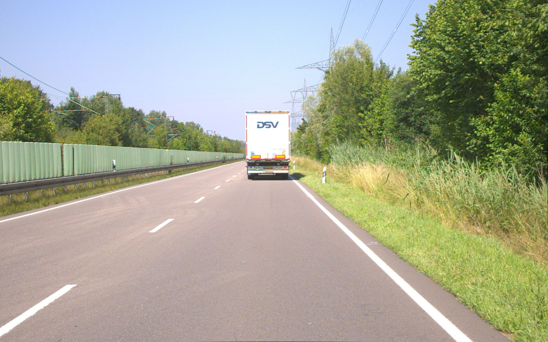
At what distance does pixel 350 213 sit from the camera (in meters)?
24.6

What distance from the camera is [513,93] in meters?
26.1

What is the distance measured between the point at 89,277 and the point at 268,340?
14.9 feet

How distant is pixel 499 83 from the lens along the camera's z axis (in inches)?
1045

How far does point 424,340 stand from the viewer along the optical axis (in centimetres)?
814

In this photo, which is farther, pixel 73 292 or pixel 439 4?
pixel 439 4

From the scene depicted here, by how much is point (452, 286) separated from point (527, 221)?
605 cm

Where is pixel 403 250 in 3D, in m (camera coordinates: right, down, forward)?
(2.02, 1.27, 15.10)

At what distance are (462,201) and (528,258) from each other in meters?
8.13

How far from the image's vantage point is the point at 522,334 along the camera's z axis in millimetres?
8199

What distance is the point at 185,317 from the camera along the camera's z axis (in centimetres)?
912

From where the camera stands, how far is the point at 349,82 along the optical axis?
248ft

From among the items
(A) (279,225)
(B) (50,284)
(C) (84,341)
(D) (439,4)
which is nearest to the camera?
(C) (84,341)

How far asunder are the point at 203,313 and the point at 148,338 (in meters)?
1.18

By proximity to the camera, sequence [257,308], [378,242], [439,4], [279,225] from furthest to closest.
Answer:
1. [439,4]
2. [279,225]
3. [378,242]
4. [257,308]

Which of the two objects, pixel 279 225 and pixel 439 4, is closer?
pixel 279 225

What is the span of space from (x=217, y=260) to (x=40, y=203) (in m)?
15.8

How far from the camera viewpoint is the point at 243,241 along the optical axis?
17052 mm

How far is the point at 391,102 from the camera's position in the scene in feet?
187

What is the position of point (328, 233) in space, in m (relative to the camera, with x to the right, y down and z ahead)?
(1.08, 1.26, 18.76)

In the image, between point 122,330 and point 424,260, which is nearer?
point 122,330

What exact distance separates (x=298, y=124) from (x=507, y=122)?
99.6ft

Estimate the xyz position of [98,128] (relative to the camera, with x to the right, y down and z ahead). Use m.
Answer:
(-11.19, -2.51, 63.14)
